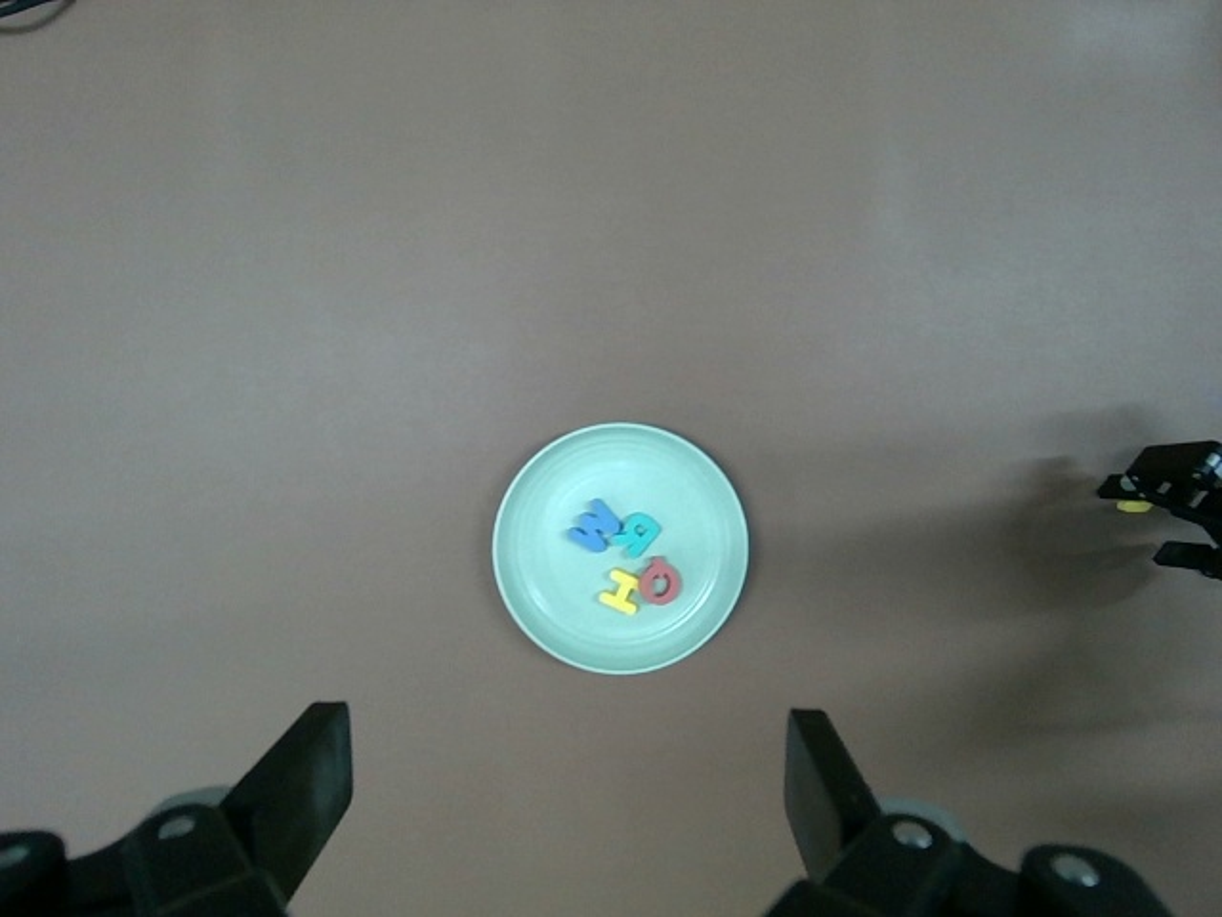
Please tell me the depth of the mint green plate near (631, 467) as seen from the camera. No need to be exact.
Answer:
Maybe 23in.
Does the width of the mint green plate near (631, 467) exceed 13in? (Y/N)
Answer:
N
